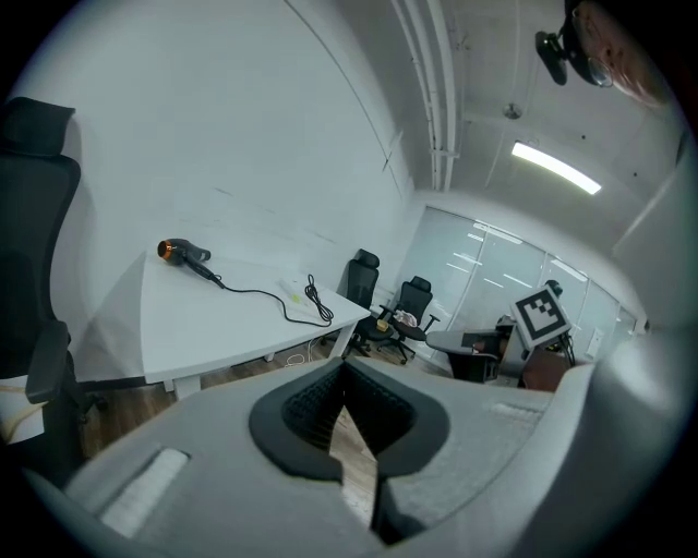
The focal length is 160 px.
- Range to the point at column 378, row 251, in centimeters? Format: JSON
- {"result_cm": 235.2}
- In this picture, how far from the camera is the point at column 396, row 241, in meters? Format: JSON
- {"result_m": 2.823}
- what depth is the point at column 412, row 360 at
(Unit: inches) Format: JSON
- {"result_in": 89.1}
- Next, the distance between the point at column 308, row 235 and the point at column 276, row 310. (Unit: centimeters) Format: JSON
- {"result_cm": 73.9}
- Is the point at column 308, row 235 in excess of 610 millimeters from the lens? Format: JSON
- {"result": true}
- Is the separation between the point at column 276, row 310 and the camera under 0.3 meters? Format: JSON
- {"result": false}
